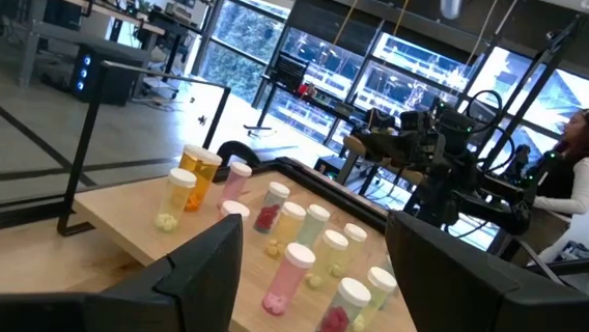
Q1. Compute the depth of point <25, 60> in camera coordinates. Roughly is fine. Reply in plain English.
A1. The distance between the lens and point <25, 60> is 105 inches.

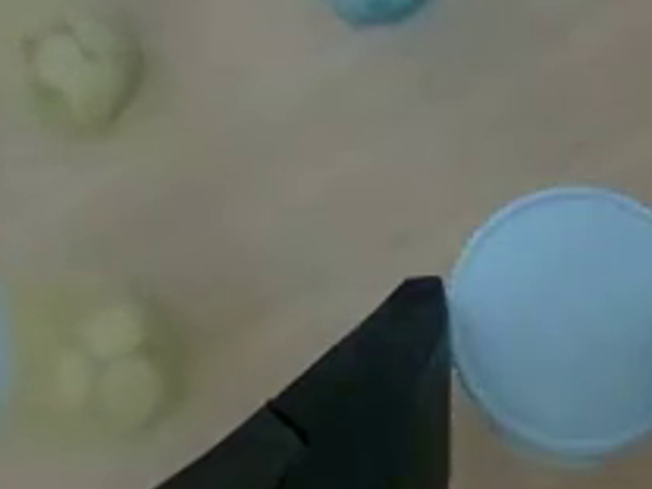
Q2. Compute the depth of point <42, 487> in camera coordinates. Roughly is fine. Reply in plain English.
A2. The distance between the lens and point <42, 487> is 7 inches.

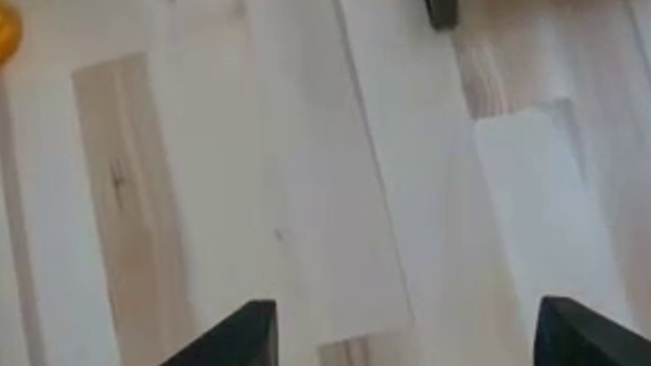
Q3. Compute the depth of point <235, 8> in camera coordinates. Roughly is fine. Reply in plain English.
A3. The distance between the lens and point <235, 8> is 14 inches.

